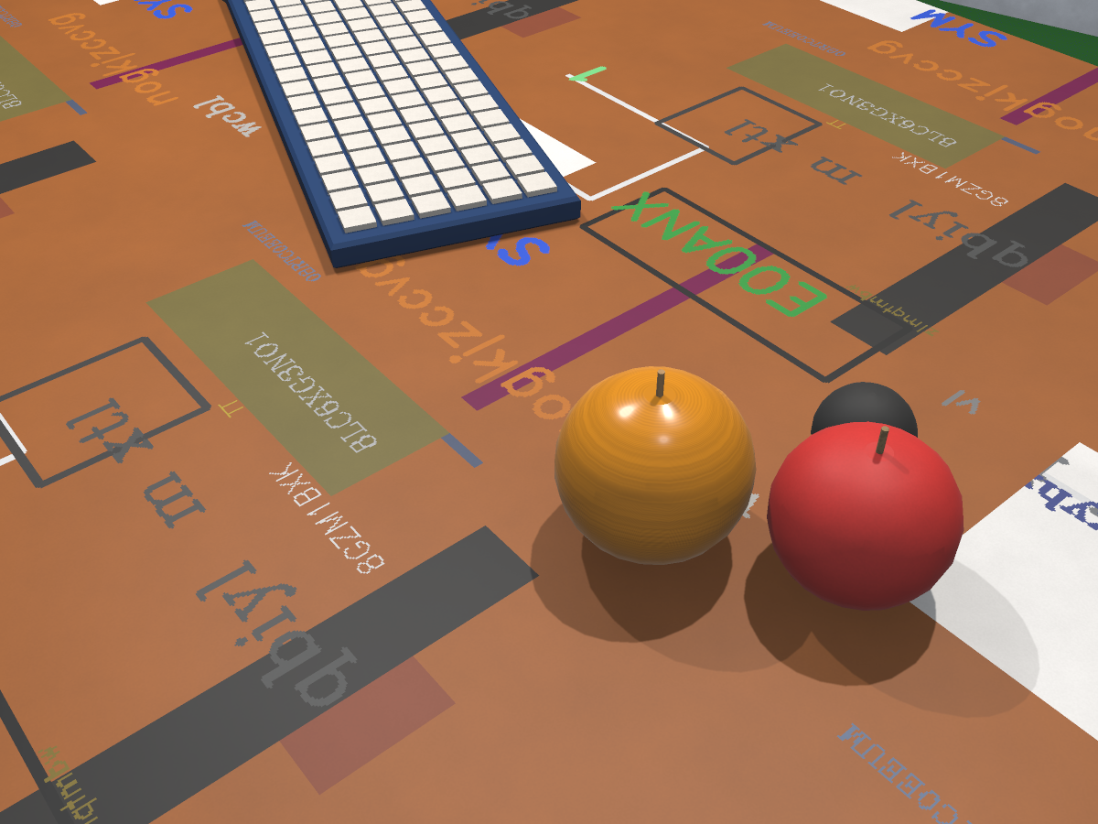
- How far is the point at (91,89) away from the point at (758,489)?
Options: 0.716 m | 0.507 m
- 0.507 m
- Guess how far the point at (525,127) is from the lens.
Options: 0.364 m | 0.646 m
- 0.646 m
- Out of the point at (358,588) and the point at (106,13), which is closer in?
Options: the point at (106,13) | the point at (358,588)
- the point at (358,588)
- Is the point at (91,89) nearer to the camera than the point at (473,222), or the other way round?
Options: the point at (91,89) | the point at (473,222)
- the point at (473,222)
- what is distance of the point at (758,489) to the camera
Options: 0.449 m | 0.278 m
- 0.449 m
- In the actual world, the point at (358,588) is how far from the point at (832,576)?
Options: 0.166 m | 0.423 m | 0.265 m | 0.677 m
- 0.166 m
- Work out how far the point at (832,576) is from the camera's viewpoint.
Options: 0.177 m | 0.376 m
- 0.376 m
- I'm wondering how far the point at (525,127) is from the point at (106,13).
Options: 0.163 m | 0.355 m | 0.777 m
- 0.355 m
